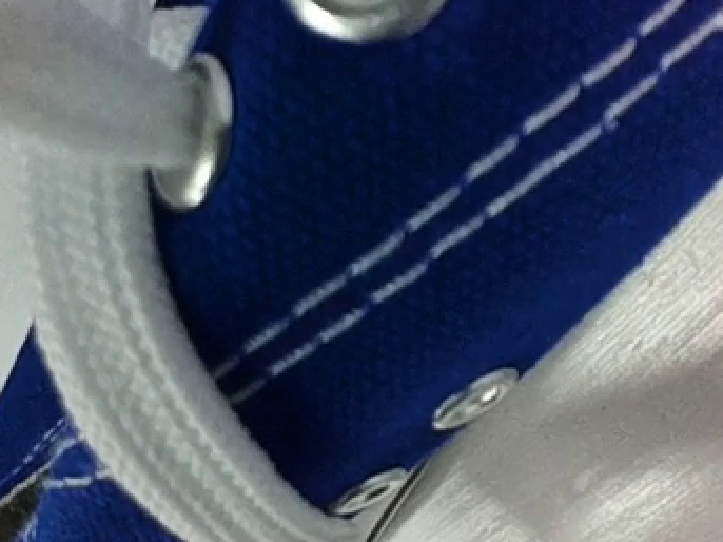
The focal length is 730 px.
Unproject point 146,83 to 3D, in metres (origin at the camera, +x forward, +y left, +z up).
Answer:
(0.062, 0.020, 0.017)

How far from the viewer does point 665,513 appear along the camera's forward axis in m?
0.09

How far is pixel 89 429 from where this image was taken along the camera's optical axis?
66 millimetres

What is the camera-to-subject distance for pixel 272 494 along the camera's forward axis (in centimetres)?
7.3

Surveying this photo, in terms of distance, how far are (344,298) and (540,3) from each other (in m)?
0.03

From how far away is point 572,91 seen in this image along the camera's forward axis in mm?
64

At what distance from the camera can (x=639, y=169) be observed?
69mm

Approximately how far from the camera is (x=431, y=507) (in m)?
0.12

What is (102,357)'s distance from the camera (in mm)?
65

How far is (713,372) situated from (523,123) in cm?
4.4

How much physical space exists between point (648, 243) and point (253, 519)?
52mm

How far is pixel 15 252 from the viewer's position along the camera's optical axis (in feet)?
0.65

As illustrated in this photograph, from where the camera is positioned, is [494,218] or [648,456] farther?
[648,456]

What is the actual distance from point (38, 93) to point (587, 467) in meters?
0.08

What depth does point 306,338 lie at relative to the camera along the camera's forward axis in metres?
0.07

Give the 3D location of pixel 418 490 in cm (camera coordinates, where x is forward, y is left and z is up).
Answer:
(11.6, -1.0, -3.6)

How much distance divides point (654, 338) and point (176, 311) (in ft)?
0.20

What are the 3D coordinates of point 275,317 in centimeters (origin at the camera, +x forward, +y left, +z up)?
(7.1, 0.8, -0.5)

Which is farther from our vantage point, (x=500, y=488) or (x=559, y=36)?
(x=500, y=488)

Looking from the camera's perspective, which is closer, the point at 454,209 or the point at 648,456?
the point at 454,209

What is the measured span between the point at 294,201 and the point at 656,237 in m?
0.04
